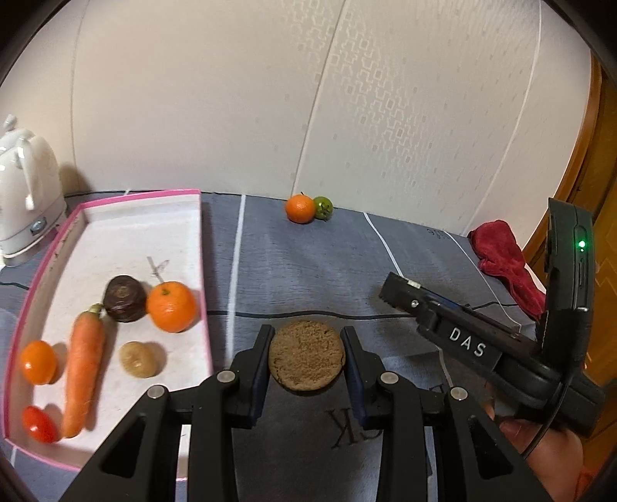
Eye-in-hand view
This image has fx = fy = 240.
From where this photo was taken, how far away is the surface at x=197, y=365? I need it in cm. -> 14.7 cm.
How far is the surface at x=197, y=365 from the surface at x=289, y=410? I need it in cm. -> Estimated: 7.2 cm.
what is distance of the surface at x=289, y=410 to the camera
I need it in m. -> Roughly 0.142 m from the viewpoint.
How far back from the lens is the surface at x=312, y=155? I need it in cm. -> Depth: 30.7 cm.
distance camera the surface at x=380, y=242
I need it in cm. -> Depth: 32.8 cm.
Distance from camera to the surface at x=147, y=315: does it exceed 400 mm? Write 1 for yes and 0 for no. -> 0
